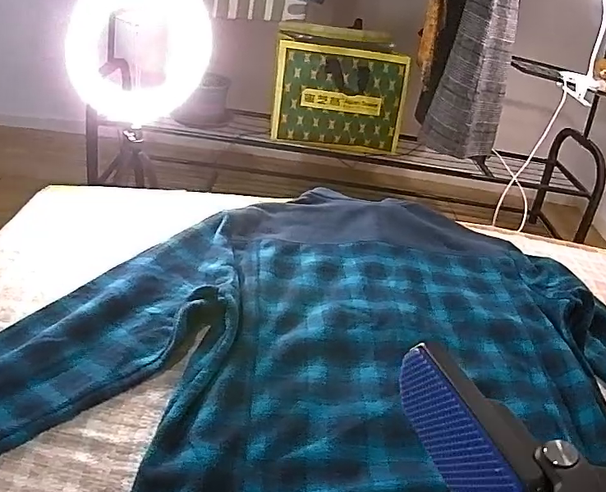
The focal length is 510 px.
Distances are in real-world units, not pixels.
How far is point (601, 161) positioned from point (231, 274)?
1.235 meters

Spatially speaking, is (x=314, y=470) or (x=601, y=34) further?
(x=601, y=34)

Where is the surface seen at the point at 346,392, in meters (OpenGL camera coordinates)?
(0.047, -0.146, -0.493)

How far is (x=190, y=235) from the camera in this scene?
0.679 metres

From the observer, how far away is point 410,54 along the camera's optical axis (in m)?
1.301

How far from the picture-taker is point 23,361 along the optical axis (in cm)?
44.6

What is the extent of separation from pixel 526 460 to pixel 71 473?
0.407 m

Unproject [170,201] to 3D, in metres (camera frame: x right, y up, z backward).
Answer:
(-0.216, 0.073, -0.804)

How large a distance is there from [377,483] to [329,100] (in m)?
0.991

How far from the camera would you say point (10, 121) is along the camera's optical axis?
164.5 centimetres

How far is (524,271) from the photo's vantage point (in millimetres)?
732

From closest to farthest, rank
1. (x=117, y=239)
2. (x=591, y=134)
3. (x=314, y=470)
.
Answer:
1. (x=314, y=470)
2. (x=117, y=239)
3. (x=591, y=134)

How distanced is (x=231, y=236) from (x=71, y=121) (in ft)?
4.227

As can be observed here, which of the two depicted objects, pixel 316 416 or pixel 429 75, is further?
pixel 429 75

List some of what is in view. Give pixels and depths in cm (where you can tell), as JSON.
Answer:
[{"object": "ring light", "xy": [139, 43]}, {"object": "beige checked cloth", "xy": [52, 470], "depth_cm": 37.0}]

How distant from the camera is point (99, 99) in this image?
76.5 cm

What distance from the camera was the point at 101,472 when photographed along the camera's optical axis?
1.251 feet

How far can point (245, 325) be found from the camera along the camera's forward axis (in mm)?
547
